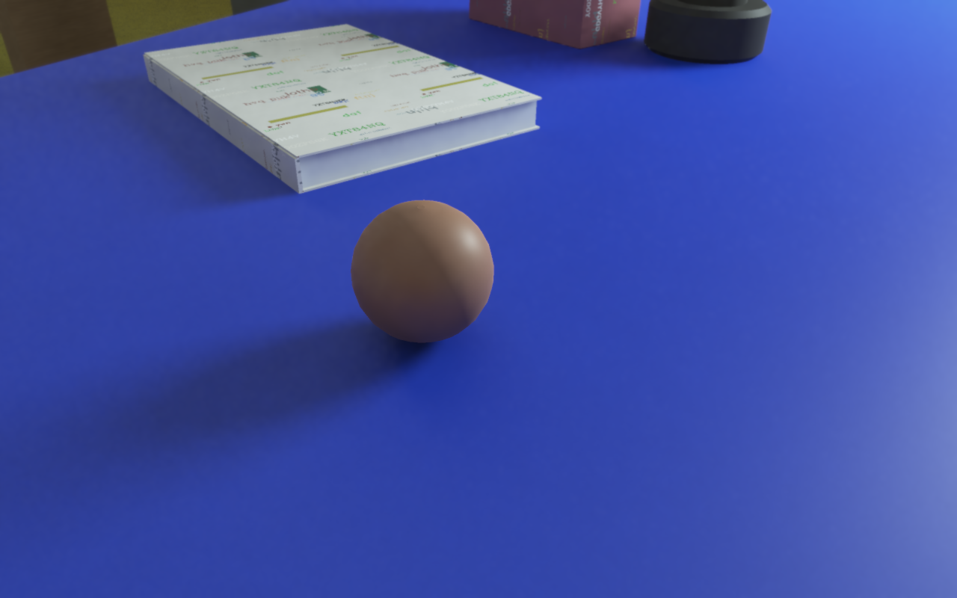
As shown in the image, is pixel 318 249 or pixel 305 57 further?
pixel 305 57

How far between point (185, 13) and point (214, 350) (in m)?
4.057

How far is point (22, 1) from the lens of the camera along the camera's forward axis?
8.181 ft

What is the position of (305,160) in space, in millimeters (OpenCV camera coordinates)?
(-74, -60, 308)

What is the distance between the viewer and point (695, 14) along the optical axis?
19.08 inches

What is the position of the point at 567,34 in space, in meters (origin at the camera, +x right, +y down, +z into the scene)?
(0.066, -0.196, 0.532)

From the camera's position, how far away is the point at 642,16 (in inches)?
24.72

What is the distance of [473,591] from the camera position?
0.150m

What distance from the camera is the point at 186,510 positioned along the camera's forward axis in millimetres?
166

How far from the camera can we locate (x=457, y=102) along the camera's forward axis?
0.366 metres

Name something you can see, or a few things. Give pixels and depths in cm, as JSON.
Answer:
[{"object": "ball", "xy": [422, 271], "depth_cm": 19.5}]

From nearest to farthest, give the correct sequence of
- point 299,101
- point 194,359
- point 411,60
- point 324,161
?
point 194,359 < point 324,161 < point 299,101 < point 411,60

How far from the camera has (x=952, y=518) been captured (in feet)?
0.551

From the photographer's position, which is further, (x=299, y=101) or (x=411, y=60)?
(x=411, y=60)

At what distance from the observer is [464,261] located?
0.199 meters

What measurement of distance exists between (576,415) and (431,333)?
0.153 feet

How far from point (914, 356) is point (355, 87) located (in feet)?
0.955

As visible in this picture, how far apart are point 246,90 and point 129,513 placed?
0.880 feet
